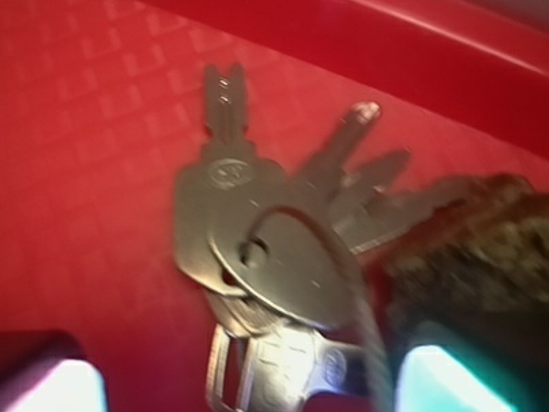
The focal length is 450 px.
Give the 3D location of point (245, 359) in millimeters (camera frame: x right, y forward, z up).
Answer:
(-5, 85, -29)

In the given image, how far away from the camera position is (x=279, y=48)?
0.339ft

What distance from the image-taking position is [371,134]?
10.1 centimetres

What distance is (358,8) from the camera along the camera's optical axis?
9.2cm

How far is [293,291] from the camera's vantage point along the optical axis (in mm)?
83

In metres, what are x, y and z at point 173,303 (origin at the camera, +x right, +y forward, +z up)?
(-0.020, 0.089, -0.020)

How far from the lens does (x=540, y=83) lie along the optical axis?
93 mm

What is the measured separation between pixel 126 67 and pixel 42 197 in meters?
0.035

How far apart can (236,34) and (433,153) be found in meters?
0.052

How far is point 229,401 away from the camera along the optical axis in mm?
85

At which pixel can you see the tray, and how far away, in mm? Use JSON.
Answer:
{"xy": [360, 0], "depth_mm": 92}

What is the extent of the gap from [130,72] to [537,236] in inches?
3.37

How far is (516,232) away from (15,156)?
0.318 ft

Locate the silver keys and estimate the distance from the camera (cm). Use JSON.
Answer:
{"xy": [271, 253], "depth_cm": 8.5}

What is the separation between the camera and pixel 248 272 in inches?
3.26

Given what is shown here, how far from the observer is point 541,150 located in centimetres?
10.3
